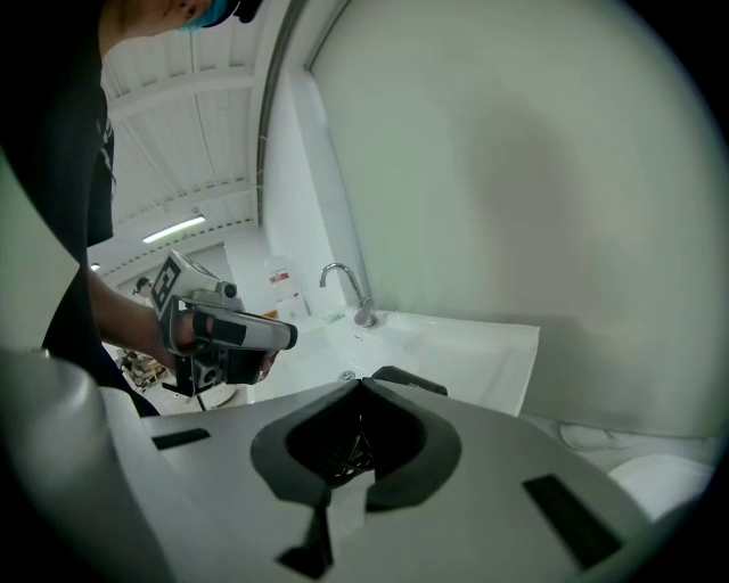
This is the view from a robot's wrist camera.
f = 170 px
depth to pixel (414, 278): 0.629 m.
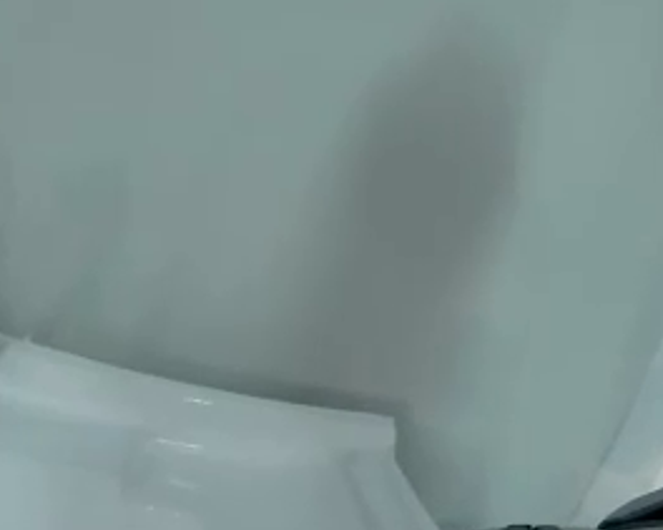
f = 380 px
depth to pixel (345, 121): 0.515 m.
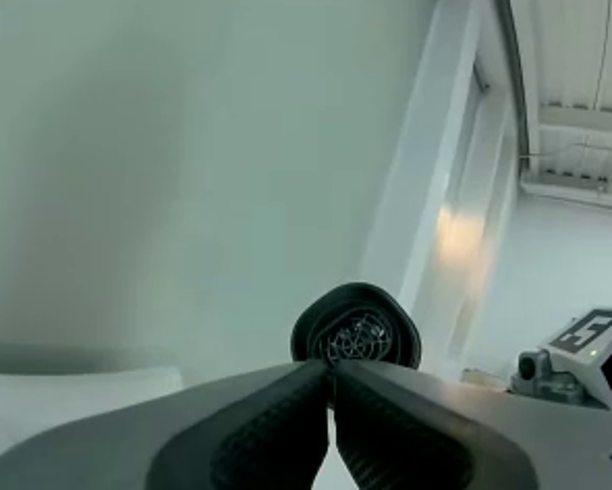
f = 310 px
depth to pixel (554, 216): 3.375 m.
